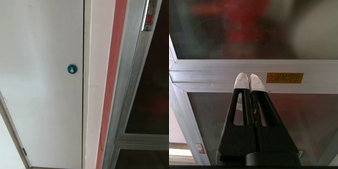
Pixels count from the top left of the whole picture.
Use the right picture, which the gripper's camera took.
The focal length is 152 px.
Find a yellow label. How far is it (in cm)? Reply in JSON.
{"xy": [284, 78], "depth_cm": 38.6}
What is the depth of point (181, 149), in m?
1.067
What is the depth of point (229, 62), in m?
0.380
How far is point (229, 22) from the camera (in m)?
0.327
